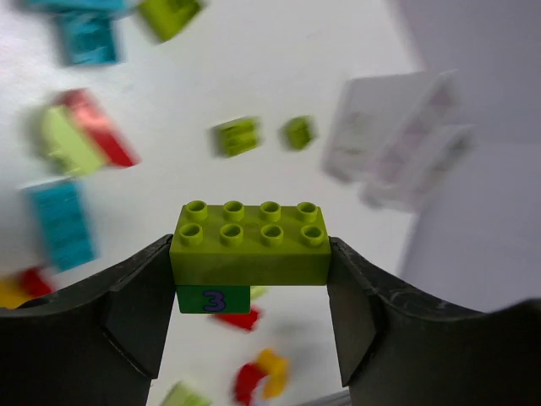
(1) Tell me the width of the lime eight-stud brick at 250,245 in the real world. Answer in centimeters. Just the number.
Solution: 3.4
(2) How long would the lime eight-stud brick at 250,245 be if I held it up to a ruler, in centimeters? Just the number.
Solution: 6.2
